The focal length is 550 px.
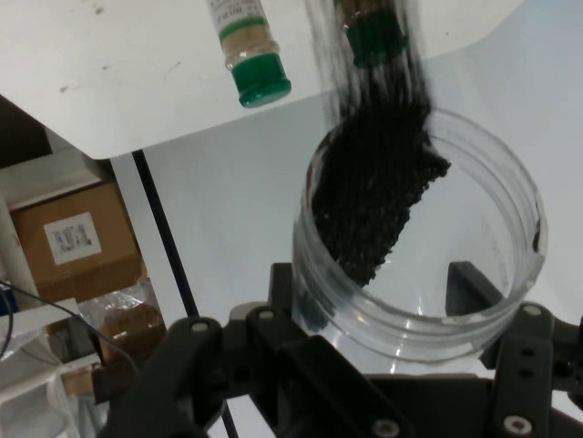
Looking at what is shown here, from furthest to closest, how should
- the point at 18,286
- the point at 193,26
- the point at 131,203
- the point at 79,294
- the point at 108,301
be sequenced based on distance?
the point at 108,301
the point at 79,294
the point at 131,203
the point at 18,286
the point at 193,26

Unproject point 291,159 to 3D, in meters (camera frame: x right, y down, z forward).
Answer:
(0.000, -0.116, 1.072)

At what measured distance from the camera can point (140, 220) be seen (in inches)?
42.64

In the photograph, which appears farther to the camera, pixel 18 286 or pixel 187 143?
pixel 187 143

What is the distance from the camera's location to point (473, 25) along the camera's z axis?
2.419 feet

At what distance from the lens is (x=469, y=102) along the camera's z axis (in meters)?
1.020

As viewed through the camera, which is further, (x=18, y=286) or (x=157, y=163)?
(x=157, y=163)

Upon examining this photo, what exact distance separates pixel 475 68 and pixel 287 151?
37.6 centimetres

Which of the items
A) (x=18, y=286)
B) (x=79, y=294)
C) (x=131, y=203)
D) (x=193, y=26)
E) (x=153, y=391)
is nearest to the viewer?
(x=153, y=391)

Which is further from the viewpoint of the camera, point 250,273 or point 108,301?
point 108,301

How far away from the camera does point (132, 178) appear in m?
1.083

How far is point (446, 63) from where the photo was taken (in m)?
1.020

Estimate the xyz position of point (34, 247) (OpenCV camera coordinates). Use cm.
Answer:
(-55.0, 6.2, 118.5)

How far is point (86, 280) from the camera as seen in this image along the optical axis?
46.79 inches

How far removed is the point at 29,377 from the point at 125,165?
1628mm

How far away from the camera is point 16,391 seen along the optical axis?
2256mm

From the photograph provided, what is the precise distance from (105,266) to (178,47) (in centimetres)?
81.0

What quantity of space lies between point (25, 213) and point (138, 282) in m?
0.278

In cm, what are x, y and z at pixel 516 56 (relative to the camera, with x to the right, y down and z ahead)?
(40.4, -29.2, 100.0)

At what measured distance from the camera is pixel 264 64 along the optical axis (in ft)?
1.148

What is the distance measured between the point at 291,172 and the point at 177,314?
13.98 inches

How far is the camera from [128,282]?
3.933ft

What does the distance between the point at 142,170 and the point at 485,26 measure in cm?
55.4
